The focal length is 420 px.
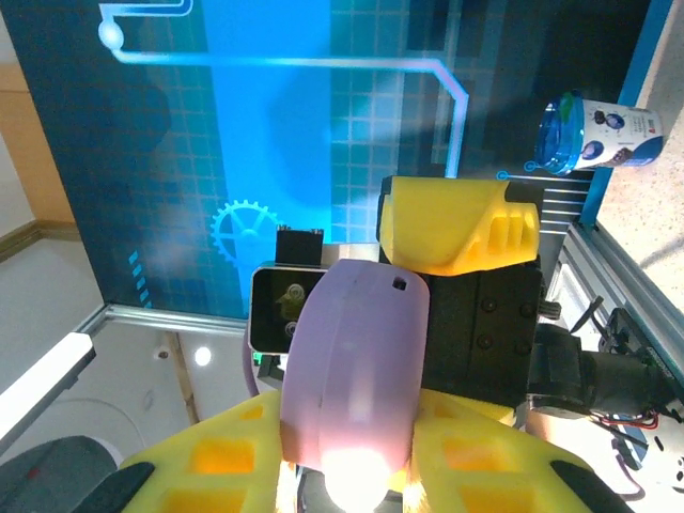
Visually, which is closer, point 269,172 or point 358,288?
point 358,288

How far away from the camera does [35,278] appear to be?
1994 mm

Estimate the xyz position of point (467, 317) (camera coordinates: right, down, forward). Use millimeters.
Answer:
(51, 24, 173)

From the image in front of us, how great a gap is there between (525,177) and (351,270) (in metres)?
0.649

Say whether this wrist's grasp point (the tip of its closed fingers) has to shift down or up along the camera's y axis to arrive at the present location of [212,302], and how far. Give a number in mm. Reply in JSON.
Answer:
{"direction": "down", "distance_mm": 57}

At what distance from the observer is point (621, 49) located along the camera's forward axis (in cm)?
55.6

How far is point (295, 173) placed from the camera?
0.720 meters

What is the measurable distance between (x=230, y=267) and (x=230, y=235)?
0.249 ft

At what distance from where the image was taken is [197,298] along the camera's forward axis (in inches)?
35.82

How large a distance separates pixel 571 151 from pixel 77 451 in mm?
3315

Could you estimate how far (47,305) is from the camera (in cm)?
205.9

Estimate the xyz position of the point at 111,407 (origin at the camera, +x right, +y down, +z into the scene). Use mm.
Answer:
(-1672, 1060, 2989)

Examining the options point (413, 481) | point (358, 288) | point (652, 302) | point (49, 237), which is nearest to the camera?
point (413, 481)

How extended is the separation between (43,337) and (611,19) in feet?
8.079

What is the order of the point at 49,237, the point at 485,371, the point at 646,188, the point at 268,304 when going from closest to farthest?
the point at 485,371, the point at 268,304, the point at 646,188, the point at 49,237

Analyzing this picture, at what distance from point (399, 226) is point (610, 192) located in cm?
56.7

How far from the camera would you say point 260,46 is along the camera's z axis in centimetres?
62.5

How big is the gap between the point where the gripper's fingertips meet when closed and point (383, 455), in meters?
0.017

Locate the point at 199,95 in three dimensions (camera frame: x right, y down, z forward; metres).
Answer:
(-0.235, -0.269, 0.677)

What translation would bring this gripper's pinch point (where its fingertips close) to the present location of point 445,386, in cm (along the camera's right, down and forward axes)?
(4.1, 1.8, 8.0)

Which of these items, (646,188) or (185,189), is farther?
(185,189)

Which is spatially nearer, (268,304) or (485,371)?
(485,371)

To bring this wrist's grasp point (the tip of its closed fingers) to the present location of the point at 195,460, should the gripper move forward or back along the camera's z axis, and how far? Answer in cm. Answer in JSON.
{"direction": "back", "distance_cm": 2.8}

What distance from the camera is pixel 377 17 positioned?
584mm

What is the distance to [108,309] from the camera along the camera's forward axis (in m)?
0.942

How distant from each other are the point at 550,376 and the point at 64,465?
126.25 inches

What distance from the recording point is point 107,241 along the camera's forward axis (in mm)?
864
